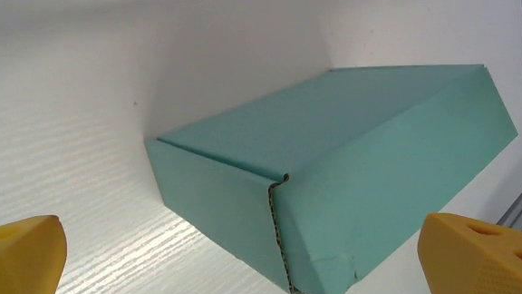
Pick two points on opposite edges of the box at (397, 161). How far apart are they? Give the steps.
Actual size ≈ 16.1 cm
Endpoints: (205, 235), (510, 118)
Size in the image = √((510 − 205)² + (235 − 118)²) = 327 px
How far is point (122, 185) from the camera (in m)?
0.18
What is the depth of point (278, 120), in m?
0.17
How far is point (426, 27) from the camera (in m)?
0.34
